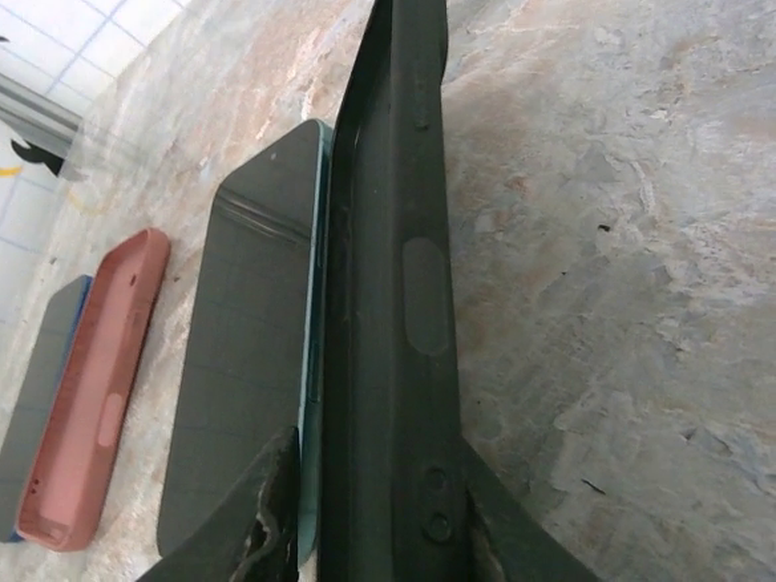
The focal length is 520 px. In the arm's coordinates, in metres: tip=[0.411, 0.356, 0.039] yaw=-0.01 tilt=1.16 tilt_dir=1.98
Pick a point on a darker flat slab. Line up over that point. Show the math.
Darker flat slab: at (39, 396)
Where the gripper would land: (454, 472)
Error right in the picture ~ -0.269 m
Error up in the picture ~ 0.068 m
Picture right, in the arm's axes = (cos(yaw), sin(yaw)) = (cos(-0.01), sin(-0.01)) = (1.000, -0.010)
Picture up, in the arm's axes = (-sin(yaw), cos(yaw)) = (0.010, 1.000)
Move = error right * picture right + error up * picture up = -0.269 * (1.000, -0.010) + 0.068 * (0.010, 1.000) = (-0.268, 0.071) m
Goal = tip + move = (0.411, 0.356) + (-0.268, 0.071) = (0.143, 0.427) m
Distance to move = sqrt((-0.268)**2 + 0.071**2) = 0.277 m
Lined up to begin with (within 0.02 m)? 0.277 >= 0.02, so no
